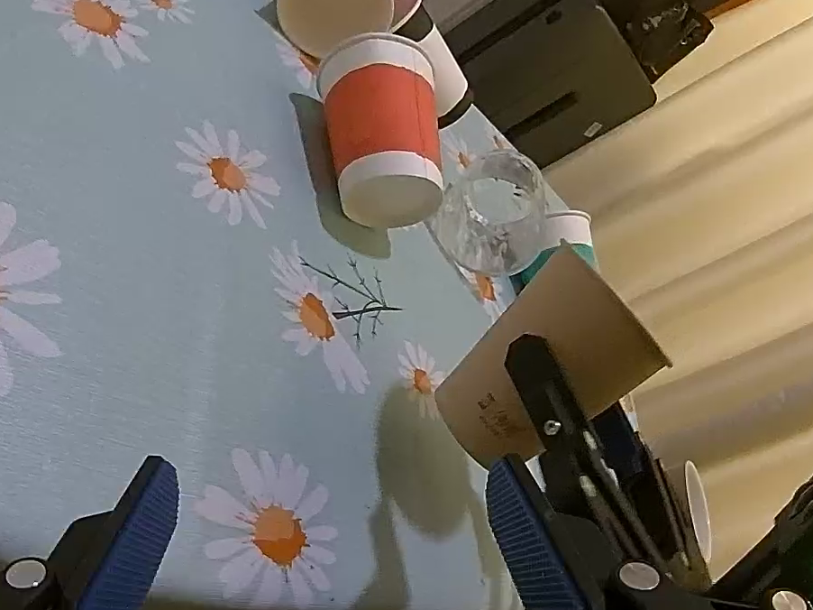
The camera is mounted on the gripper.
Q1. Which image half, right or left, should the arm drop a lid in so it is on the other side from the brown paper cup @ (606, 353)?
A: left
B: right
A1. A

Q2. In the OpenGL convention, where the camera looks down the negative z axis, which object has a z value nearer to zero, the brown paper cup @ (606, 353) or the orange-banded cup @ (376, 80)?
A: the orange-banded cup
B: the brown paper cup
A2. B

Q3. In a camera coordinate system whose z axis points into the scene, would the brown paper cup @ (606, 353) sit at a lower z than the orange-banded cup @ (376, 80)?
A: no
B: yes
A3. B

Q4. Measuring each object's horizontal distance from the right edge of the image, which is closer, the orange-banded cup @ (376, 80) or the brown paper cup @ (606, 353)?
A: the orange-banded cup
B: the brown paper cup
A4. B

